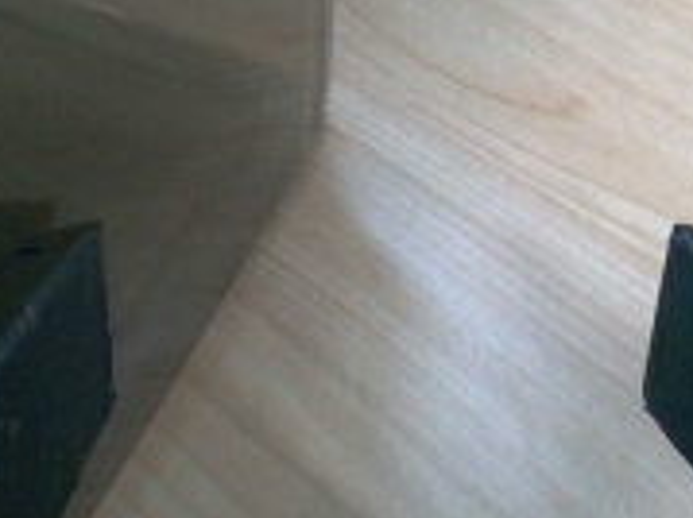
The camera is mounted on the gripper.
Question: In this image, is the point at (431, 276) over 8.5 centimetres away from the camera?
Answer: Yes.

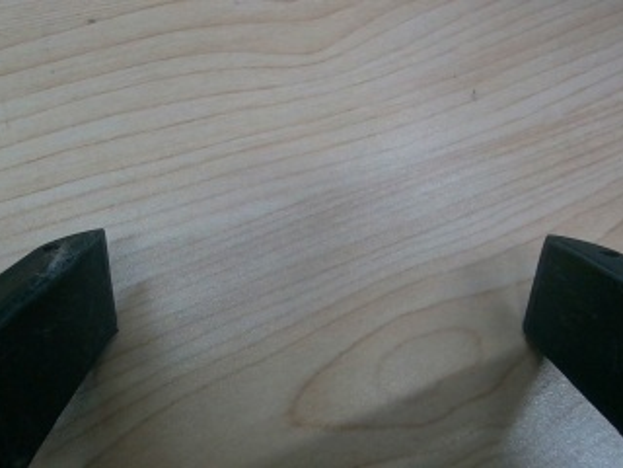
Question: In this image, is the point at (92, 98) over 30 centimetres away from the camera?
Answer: No.

